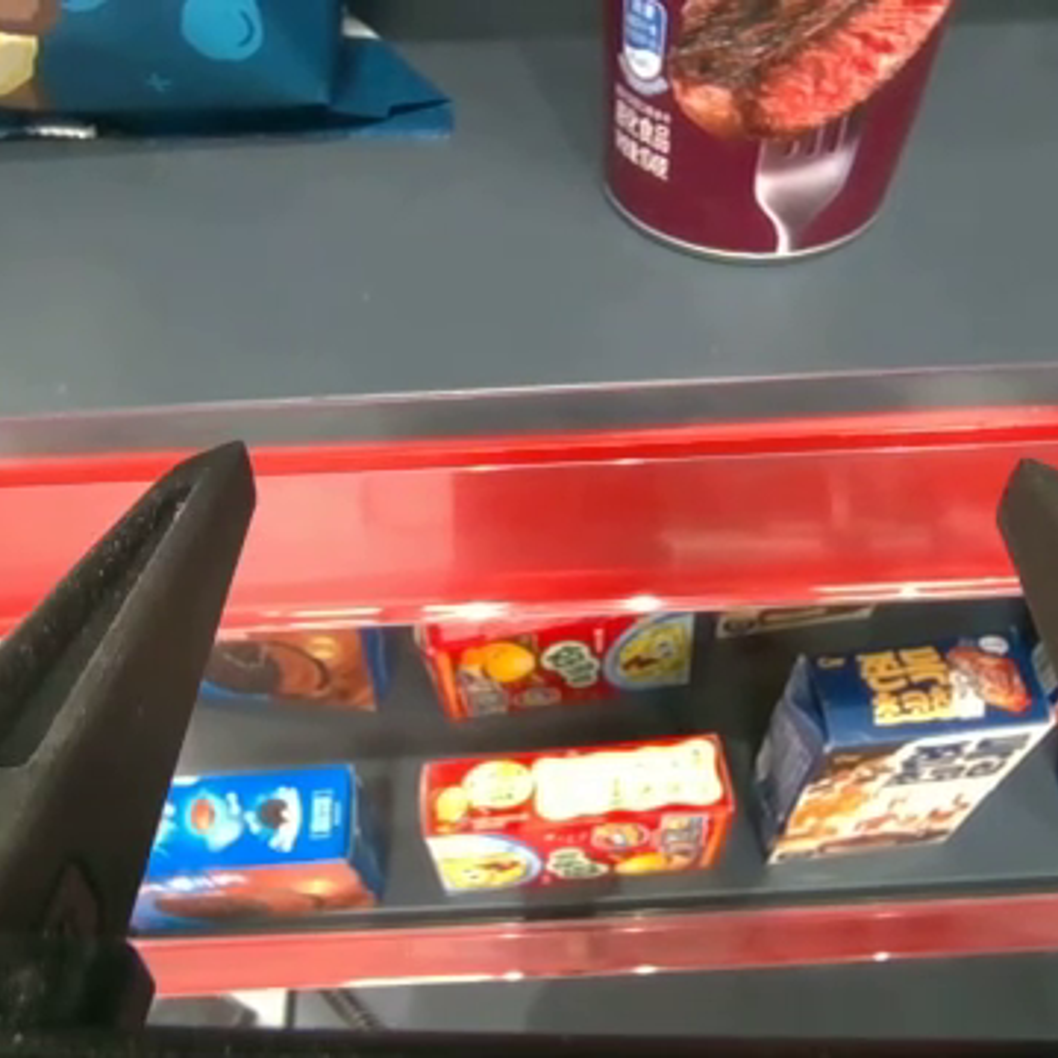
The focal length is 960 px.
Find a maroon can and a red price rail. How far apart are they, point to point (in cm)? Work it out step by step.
Maroon can: pixel (762, 86), depth ≈ 18.2 cm
Red price rail: pixel (827, 509), depth ≈ 19.9 cm
Gap in the image plane ≈ 8.2 cm
Depth gap = 19.9 - 18.2 = 1.7 cm
Straight-line distance = √(gap in the image plane² + depth gap²) = √(8.2² + 1.7²) = 8.4 cm
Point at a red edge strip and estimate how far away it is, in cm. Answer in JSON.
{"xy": [756, 938], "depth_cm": 49.8}
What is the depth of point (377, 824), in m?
0.500
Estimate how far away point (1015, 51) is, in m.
0.260
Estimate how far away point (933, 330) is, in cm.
20.0
